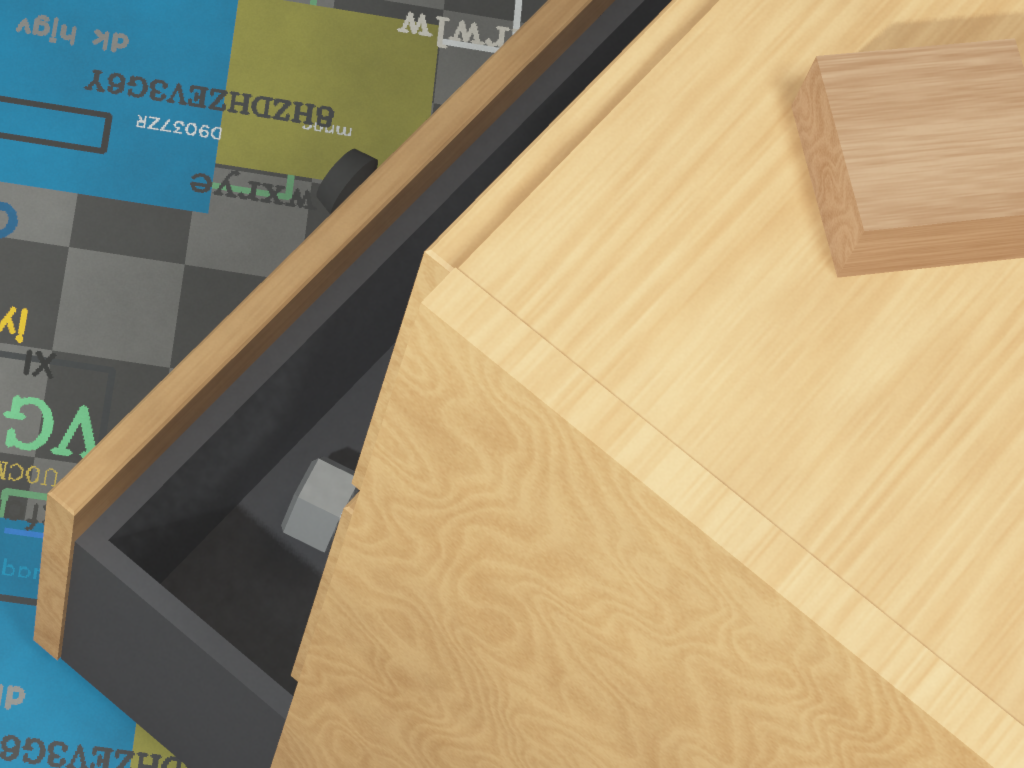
### the depth at the block seen at x=916, y=155? Use a full sentence.
The distance from the camera to the block seen at x=916, y=155 comes out to 28.6 inches.

### What's the camera depth reading for the point at x=745, y=537? Use a full sentence.
The z-distance from the camera to the point at x=745, y=537 is 27.7 inches.

### Camera-to-point at x=880, y=158 range? Tell me briefly.
The point at x=880, y=158 sits 28.6 inches from the camera.

### What's the camera's distance to the point at x=270, y=447? Use a full sentence.
The range from the camera to the point at x=270, y=447 is 46.3 inches.

### depth from camera for the point at x=390, y=408
Use a full sentence.
From the look of it, the point at x=390, y=408 is 30.1 inches from the camera.

### Quick one: depth of the point at x=427, y=199? Use a full sentence.
Measured from the camera, the point at x=427, y=199 is 44.8 inches away.

